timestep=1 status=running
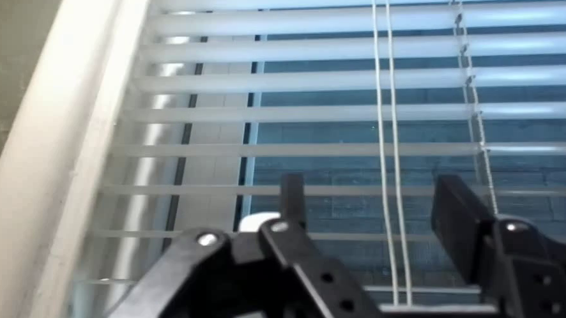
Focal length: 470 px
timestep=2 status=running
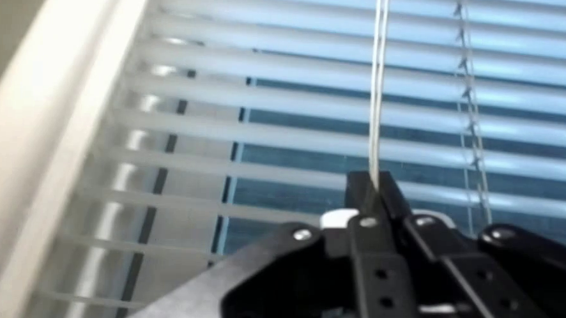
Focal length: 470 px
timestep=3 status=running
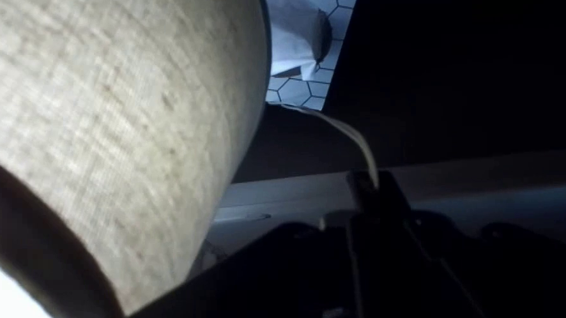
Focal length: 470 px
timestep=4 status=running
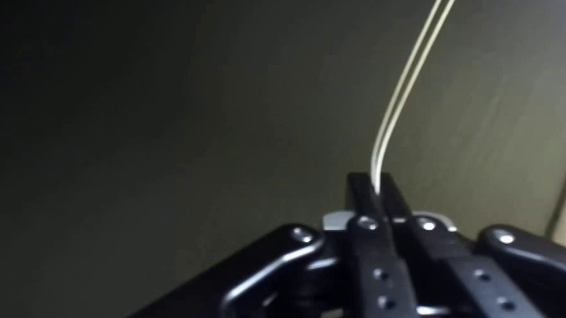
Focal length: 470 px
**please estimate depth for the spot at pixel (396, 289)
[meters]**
0.093

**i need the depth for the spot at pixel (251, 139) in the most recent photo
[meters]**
0.270

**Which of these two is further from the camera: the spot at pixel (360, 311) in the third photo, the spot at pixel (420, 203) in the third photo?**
spot at pixel (420, 203) in the third photo

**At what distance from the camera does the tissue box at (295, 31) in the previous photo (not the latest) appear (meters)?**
0.323

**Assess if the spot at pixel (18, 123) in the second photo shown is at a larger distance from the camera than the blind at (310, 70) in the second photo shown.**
no

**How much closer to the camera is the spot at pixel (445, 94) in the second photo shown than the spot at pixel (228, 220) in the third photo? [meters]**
0.086

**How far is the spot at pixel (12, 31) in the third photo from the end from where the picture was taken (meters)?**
0.262

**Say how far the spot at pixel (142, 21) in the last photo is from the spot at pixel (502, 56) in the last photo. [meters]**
0.229

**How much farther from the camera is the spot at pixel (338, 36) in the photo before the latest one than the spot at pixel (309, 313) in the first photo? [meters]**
0.264

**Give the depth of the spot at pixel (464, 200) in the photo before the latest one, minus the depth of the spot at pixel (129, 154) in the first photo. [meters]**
0.143

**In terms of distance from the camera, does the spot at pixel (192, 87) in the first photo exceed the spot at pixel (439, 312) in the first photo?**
yes

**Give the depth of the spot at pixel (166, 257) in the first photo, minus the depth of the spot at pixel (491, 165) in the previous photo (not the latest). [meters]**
-0.328

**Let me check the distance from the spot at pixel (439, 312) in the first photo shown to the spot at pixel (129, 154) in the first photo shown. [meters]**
0.195

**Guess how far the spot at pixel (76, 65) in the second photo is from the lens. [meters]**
0.238

